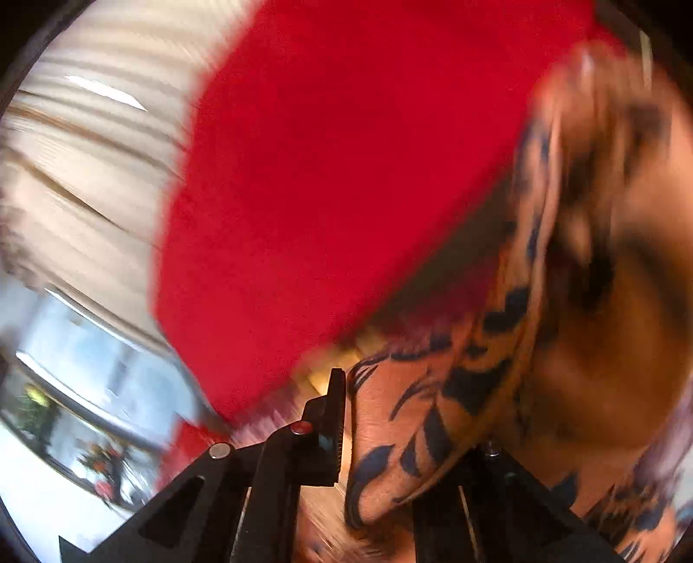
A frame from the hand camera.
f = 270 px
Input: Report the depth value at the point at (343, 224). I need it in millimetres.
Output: Roughly 264 mm
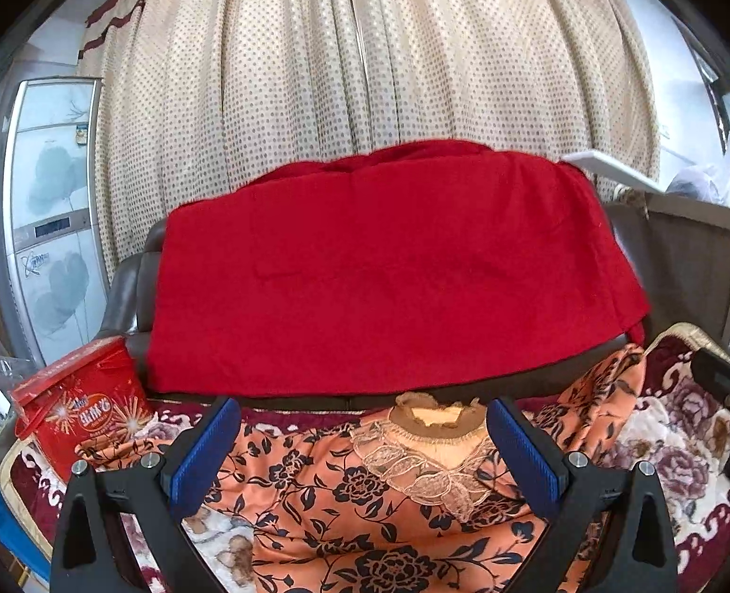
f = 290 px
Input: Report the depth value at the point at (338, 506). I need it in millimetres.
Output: Roughly 265 mm
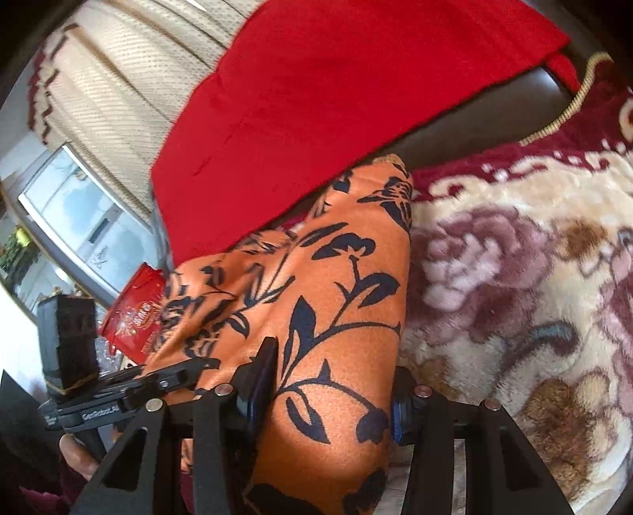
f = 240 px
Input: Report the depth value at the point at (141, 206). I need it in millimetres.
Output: Roughly 1085 mm
